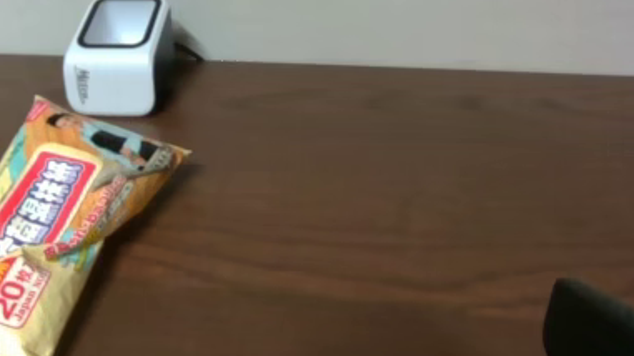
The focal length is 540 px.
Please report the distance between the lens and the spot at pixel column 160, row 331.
0.298 meters
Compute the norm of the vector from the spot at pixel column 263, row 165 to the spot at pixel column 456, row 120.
0.183 meters
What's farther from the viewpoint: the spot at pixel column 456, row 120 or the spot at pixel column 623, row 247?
the spot at pixel column 456, row 120
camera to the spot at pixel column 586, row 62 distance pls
0.573 meters
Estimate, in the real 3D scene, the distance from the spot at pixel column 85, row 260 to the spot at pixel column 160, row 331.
0.060 meters
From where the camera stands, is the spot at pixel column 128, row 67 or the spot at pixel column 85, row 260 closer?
the spot at pixel column 85, row 260
